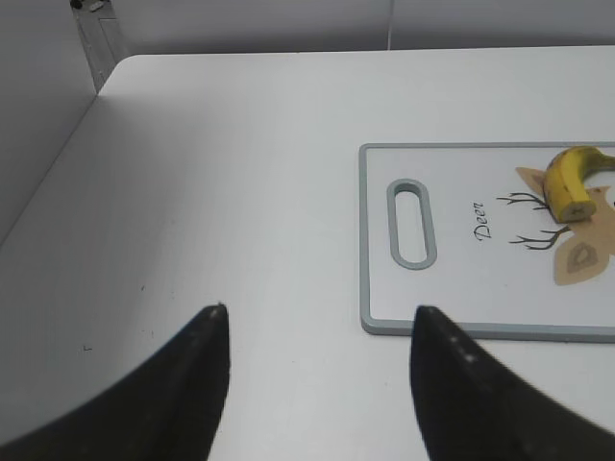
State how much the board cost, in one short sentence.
The photo doesn't show what the board cost, so I can't tell.
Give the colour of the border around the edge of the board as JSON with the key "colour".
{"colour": "grey"}
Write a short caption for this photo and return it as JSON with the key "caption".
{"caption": "A yellow banana on a cutting board with a deer design, on a white surface"}
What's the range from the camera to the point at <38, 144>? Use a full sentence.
The photo places the point at <38, 144> at a depth of 20.6 inches.
